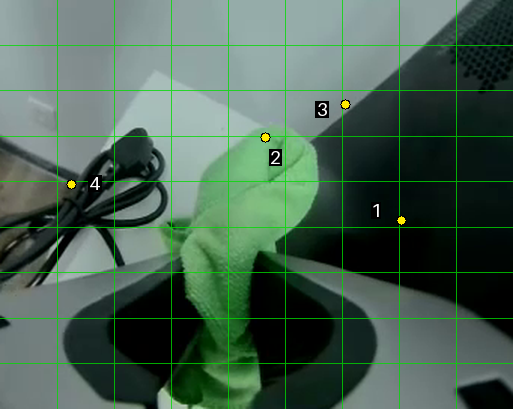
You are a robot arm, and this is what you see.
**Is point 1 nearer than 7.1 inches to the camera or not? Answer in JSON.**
{"result": true}

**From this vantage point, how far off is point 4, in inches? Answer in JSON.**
{"result_in": 29.3}

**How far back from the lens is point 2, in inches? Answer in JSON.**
{"result_in": 4.2}

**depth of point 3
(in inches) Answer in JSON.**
{"result_in": 15.5}

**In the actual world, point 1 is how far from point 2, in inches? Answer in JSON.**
{"result_in": 3.3}

